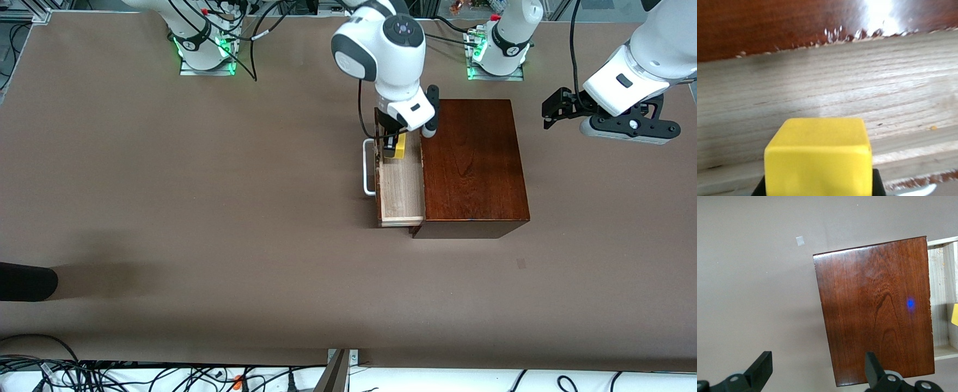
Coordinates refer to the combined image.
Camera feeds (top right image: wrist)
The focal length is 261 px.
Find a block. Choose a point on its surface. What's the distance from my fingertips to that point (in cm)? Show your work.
Where the fingertips would meet: at (825, 182), depth ≈ 16.4 cm
Block: at (817, 177), depth ≈ 12.7 cm
Ahead = object depth - fingertip depth = 12.7 - 16.4 = -3.7 cm
Right of the fingertips ≈ -0.1 cm
Down from the fingertips ≈ -1.6 cm
Straight-line distance = √(ahead² + right² + down²) = √((-3.7)² + (-0.1)² + (-1.6)²) = 4.0 cm
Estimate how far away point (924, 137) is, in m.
0.260
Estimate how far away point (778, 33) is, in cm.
16.5
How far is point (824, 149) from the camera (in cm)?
12.6
